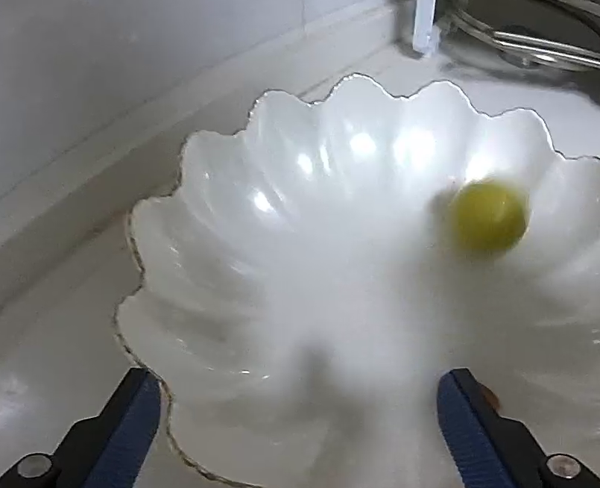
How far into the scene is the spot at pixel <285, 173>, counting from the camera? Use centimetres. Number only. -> 28.4
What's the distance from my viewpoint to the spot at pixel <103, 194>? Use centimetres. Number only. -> 30.0
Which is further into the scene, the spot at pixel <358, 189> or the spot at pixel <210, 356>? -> spot at pixel <358, 189>
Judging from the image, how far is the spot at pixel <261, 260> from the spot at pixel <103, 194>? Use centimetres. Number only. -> 12.8
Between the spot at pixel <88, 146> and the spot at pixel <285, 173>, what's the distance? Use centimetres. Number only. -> 13.8
